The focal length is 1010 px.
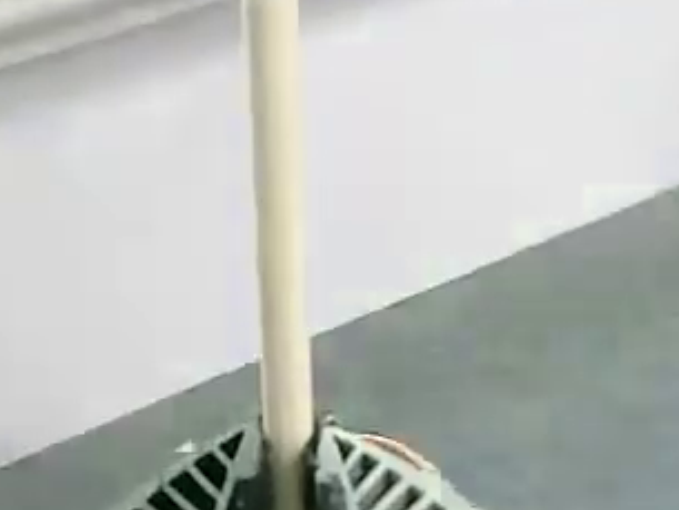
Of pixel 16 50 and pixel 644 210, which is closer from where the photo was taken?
pixel 16 50

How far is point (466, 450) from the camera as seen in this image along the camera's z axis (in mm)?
579

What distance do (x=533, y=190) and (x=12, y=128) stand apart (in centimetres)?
37.7

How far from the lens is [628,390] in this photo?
61.7 centimetres

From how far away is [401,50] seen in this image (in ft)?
2.037

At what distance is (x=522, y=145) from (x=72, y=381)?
0.345m

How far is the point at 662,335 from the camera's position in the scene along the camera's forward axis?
0.655m

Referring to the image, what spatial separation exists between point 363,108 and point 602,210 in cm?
25.2

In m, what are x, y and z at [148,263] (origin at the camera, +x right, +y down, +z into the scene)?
(-0.119, 0.006, 0.625)

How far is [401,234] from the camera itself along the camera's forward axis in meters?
0.705

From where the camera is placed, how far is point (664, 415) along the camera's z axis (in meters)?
0.601

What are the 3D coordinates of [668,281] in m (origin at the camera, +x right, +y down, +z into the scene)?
(0.224, 0.018, 0.698)

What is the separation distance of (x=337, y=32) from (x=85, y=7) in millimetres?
154

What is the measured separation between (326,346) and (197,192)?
0.129m

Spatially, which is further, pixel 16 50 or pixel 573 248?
pixel 573 248

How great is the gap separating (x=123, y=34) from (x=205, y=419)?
9.87 inches

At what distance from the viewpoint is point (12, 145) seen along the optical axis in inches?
21.32

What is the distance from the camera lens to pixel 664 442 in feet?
1.920

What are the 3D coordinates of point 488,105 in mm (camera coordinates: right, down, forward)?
(99, -99, 678)

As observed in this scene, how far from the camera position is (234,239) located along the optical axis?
64.5 centimetres
